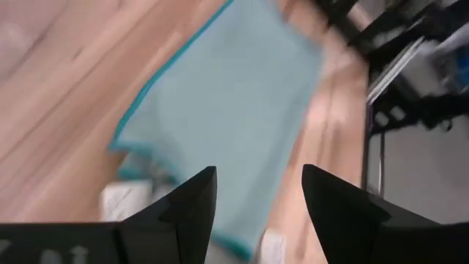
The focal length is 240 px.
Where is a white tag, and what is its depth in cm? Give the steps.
Location: (126, 195)
Edges: (101, 200), (150, 200)
Apparent span = 150 − 101 = 49 px
Physical span ≈ 3.8 cm
Depth = focal length × physical span / apparent span = 240 × 3.8 / 49 = 18.6 cm
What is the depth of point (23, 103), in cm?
17.9
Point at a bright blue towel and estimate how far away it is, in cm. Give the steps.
Location: (215, 113)
Edges: (166, 64), (288, 156)
Apparent span = √((288 − 166)² + (156 − 64)²) = 153 px
Physical span ≈ 19.0 cm
Depth = focal length × physical span / apparent span = 240 × 19.0 / 153 = 29.8 cm
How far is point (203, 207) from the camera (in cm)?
7.9
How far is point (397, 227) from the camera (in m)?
0.05
